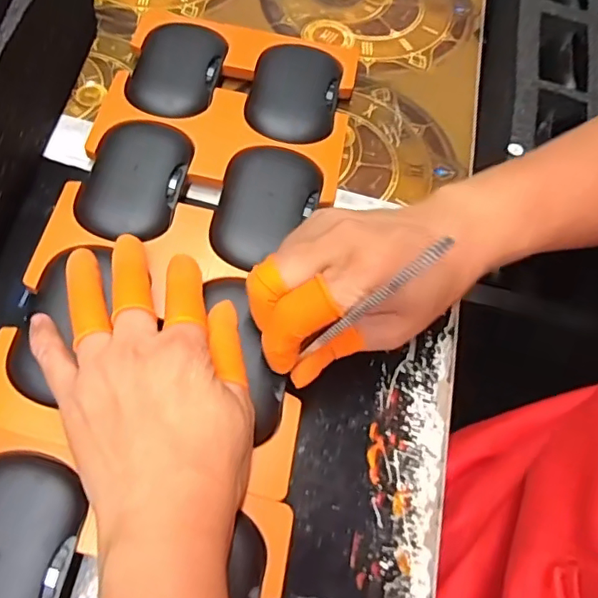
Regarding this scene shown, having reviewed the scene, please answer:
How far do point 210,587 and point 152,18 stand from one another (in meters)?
0.36

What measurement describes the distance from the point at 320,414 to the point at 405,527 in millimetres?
64

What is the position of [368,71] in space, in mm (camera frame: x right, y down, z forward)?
(47, -165, 403)

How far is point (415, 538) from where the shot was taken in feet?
0.87

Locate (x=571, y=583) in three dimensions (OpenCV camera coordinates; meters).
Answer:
(0.088, 0.095, 0.199)

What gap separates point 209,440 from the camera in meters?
0.21

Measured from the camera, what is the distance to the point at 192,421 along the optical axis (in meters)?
0.21

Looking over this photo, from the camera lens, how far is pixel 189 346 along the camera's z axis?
22.2cm

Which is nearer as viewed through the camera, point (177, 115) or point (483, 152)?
point (177, 115)

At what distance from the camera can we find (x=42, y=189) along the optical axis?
0.31m

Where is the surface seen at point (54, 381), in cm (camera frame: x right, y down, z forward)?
(-10.6, 3.6, 21.8)

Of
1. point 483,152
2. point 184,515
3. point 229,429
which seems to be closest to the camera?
point 184,515

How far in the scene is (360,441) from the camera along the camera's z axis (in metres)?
0.28

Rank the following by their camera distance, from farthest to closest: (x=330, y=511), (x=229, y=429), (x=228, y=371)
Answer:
1. (x=330, y=511)
2. (x=228, y=371)
3. (x=229, y=429)

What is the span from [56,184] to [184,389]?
182mm

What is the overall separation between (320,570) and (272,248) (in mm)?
160

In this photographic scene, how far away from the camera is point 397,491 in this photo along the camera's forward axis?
0.895 ft

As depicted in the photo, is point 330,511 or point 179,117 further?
point 179,117

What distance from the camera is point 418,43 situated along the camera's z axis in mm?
424

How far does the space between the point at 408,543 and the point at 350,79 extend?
0.28m

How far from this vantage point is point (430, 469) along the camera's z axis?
0.28 meters

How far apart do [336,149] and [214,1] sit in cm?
18.1

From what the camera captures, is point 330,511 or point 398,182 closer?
point 330,511
